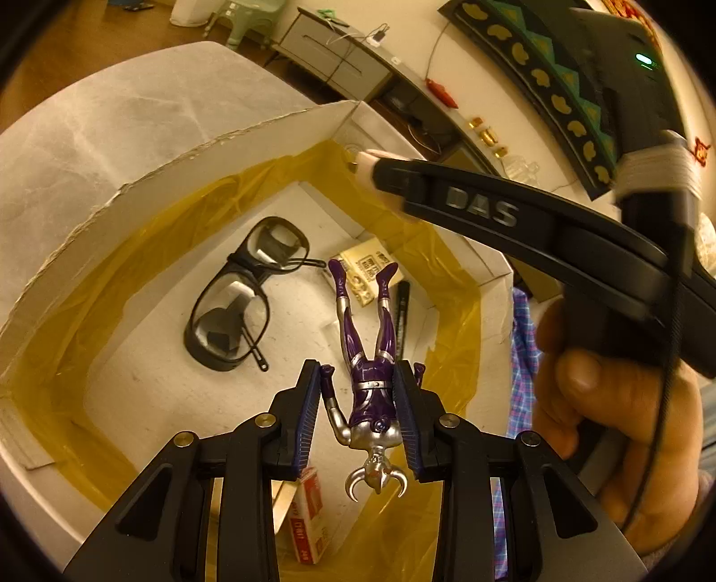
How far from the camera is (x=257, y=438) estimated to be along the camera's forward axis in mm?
68

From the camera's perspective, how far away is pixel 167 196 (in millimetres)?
93

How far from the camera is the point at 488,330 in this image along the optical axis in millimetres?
228

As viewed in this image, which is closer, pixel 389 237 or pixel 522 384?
pixel 389 237

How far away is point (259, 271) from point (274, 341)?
0.06 m

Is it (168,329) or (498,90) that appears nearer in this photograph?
(168,329)

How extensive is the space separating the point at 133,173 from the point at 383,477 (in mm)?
297

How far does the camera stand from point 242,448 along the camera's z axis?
63mm

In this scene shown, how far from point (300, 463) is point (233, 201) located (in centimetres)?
16.4

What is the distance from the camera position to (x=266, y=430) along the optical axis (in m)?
0.07

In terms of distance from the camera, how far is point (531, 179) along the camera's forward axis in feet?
4.19

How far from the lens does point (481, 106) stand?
1.19m

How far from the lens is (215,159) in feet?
0.34

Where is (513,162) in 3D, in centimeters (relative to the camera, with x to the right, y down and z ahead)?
(93.9, -79.9, 129.9)

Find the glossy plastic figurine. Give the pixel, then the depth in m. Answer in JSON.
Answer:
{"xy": [369, 376], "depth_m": 0.114}

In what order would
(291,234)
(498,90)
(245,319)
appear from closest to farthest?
(245,319) → (291,234) → (498,90)

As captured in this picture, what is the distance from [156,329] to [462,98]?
1736mm

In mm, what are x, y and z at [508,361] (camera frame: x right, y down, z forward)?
(119, 49, 186)
